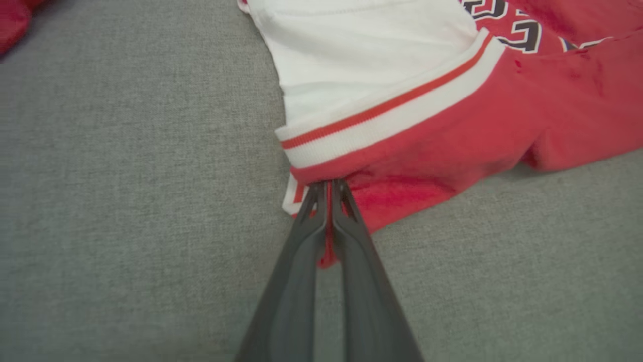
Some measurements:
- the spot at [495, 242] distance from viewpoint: 4.9 inches.
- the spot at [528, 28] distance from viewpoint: 6.7 inches.
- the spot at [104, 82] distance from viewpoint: 5.0 inches.
